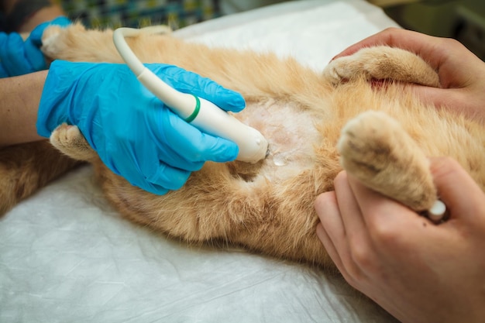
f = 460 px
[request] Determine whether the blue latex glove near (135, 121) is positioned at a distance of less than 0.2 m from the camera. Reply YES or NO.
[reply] NO
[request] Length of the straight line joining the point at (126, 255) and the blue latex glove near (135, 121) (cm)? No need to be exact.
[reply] 13
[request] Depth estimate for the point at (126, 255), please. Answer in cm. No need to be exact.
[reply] 43
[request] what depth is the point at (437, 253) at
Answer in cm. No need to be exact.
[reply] 29
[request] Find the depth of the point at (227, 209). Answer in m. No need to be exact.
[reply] 0.41
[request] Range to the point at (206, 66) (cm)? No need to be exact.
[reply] 48
